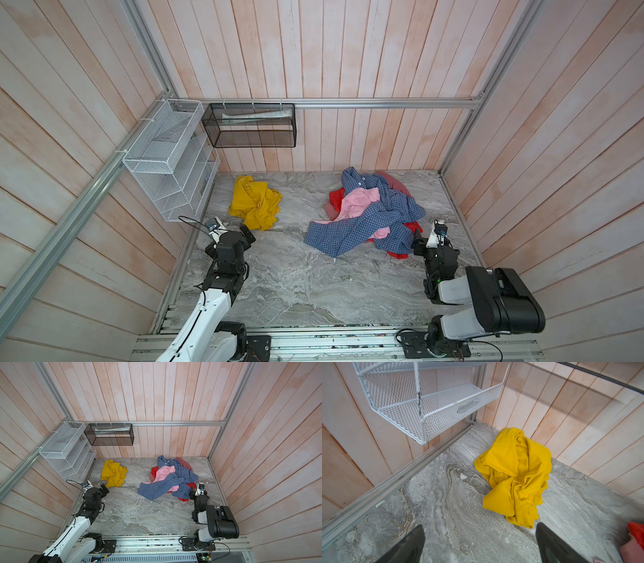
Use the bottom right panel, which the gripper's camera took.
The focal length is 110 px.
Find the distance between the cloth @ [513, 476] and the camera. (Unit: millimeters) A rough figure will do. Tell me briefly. 307 mm.
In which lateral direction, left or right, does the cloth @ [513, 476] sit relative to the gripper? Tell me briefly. Right.
